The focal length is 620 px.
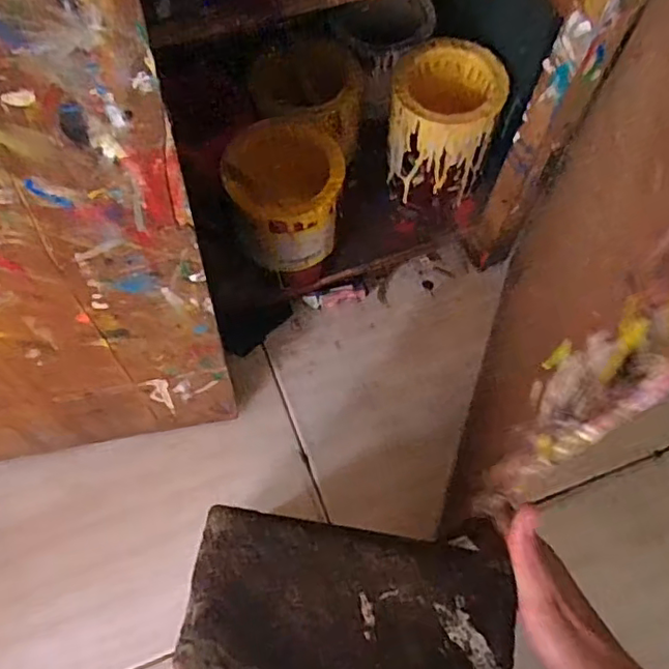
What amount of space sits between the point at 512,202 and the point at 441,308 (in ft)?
0.453

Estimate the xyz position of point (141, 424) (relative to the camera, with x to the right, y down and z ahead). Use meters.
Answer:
(-0.183, 0.085, 0.586)

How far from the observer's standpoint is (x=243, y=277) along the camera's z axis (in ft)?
2.111

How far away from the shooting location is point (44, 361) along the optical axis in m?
0.436

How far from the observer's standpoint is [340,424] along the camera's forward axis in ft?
2.067

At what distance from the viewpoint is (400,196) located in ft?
2.191

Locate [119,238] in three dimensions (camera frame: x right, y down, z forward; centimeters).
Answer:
(-11.5, -5.1, 33.0)

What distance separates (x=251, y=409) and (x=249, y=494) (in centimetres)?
8.6

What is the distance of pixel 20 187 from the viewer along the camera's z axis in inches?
11.15

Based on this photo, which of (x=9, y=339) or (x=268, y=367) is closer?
(x=9, y=339)

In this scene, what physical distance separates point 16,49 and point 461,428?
0.507m

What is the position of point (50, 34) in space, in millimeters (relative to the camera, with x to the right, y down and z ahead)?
(-101, -106, 218)

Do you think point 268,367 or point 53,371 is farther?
point 268,367

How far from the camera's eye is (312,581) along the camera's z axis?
1.291 feet

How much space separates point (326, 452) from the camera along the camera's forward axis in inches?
24.25

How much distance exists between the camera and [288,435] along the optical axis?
0.623 m

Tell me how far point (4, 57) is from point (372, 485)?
0.480 m

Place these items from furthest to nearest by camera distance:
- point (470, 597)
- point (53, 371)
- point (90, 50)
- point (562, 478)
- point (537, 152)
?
point (562, 478) → point (537, 152) → point (53, 371) → point (470, 597) → point (90, 50)

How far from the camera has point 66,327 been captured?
1.316 feet

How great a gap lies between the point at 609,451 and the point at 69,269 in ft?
2.016

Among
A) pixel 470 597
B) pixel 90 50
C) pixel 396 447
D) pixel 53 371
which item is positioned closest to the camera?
pixel 90 50

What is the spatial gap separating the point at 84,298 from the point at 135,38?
19.0 centimetres
